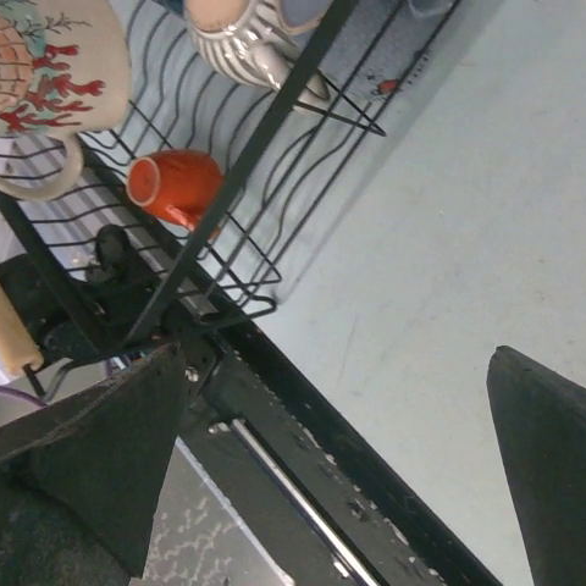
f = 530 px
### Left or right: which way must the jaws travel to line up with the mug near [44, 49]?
For the mug near [44, 49], it's left.

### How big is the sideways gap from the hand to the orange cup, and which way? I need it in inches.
It comes to 4.9in left.

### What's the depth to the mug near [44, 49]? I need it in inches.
The camera is 11.3in from the mug near [44, 49].

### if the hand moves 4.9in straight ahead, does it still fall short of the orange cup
yes

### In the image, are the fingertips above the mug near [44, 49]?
No.

